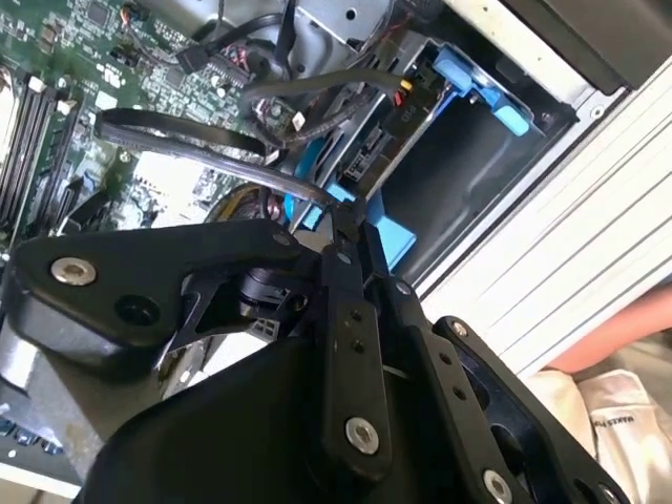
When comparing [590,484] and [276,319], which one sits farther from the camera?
[276,319]

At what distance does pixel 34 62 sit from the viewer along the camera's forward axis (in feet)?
0.95

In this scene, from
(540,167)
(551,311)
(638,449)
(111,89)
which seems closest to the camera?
(540,167)

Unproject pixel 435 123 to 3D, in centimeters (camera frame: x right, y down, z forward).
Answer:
(7.4, -9.4, 30.4)

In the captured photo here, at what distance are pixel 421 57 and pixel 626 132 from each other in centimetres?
25.4

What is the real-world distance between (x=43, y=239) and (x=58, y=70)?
0.969 feet

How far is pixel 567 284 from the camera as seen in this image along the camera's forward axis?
40.8 cm

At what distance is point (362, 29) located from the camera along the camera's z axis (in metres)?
0.21

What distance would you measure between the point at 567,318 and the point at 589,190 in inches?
5.76

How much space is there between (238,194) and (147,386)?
22.1 cm

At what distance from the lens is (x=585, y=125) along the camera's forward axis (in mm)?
164

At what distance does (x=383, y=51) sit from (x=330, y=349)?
18.6cm

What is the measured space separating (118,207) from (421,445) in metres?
0.35

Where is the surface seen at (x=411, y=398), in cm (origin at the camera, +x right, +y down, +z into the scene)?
(1.6, 3.0, 8.5)

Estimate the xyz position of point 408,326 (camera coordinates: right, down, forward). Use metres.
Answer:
(0.018, 0.018, 0.102)

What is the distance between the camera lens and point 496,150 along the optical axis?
0.22 metres

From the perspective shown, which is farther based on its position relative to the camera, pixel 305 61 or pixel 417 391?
pixel 305 61

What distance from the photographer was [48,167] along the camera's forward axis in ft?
1.04

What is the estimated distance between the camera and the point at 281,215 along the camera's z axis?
0.26 m

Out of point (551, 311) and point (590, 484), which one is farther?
point (551, 311)

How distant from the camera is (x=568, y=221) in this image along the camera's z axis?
371 millimetres

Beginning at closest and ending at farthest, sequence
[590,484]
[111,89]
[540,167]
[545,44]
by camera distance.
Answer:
1. [590,484]
2. [545,44]
3. [540,167]
4. [111,89]

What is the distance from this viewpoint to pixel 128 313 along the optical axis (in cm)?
6.9
